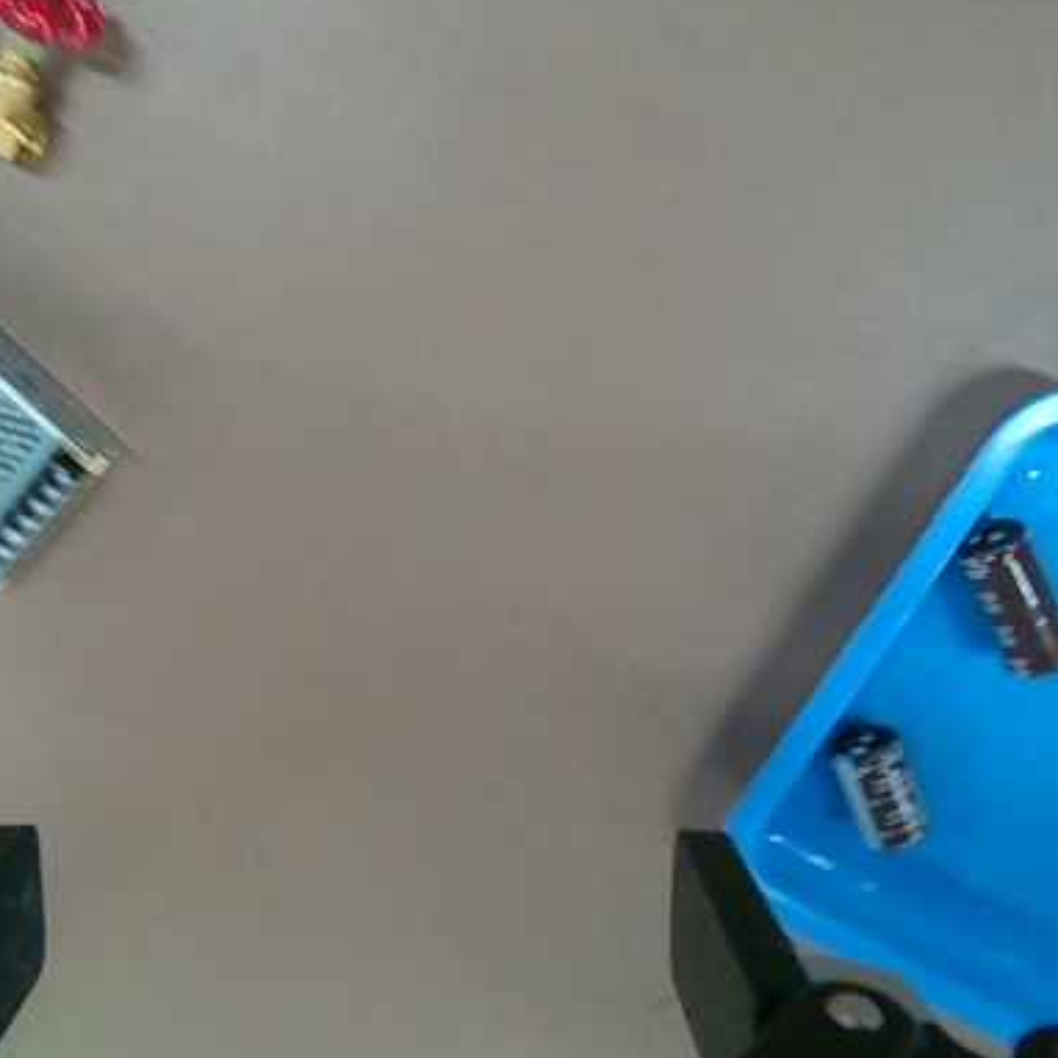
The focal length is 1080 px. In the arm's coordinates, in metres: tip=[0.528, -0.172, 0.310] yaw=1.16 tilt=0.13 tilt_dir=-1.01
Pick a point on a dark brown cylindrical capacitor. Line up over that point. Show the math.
Dark brown cylindrical capacitor: at (1034, 638)
Where the gripper would land: (454, 481)
Gap right in the image ≈ 0.238 m
Gap up in the image ≈ -0.061 m
Image right, in the arm's axes = (cos(yaw), sin(yaw)) = (cos(1.16), sin(1.16)) = (0.399, 0.917)
Image up, in the arm's axes = (-sin(yaw), cos(yaw)) = (-0.917, 0.399)
Move = gap right · image right + gap up · image up = 0.238 · (0.399, 0.917) + (-0.061) · (-0.917, 0.399) = (0.151, 0.194) m
Goal = tip + move = (0.528, -0.172) + (0.151, 0.194) = (0.679, 0.022) m
Length of the move = √(0.151² + 0.194²) = 0.246 m
Lined up before moving (within 0.02 m)? 0.246 ≥ 0.02, so no
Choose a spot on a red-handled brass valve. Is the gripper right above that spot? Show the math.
Red-handled brass valve: at (42, 12)
Where the gripper would land: (454, 481)
Gap right in the image ≈ -0.149 m
Gap up in the image ≈ 0.190 m
Image right, in the arm's axes = (cos(yaw), sin(yaw)) = (cos(1.16), sin(1.16)) = (0.399, 0.917)
Image up, in the arm's axes = (-sin(yaw), cos(yaw)) = (-0.917, 0.399)
Move = gap right · image right + gap up · image up = -0.149 · (0.399, 0.917) + 0.190 · (-0.917, 0.399) = (-0.234, -0.061) m
Goal = tip + move = (0.528, -0.172) + (-0.234, -0.061) = (0.294, -0.233) m
Length of the move = √((-0.234)² + (-0.061)²) = 0.242 m
Lined up (within 0.02 m)? 0.242 ≥ 0.02, so no
